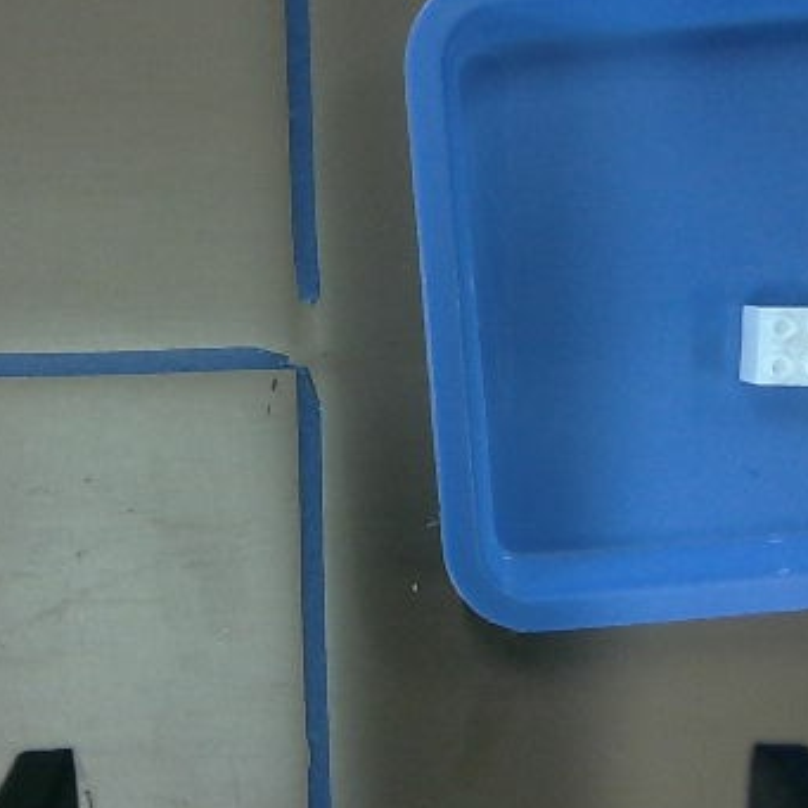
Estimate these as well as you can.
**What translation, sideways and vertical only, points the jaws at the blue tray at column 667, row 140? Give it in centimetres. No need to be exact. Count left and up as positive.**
(-13, 12)

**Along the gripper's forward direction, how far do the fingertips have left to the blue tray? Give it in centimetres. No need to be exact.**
31

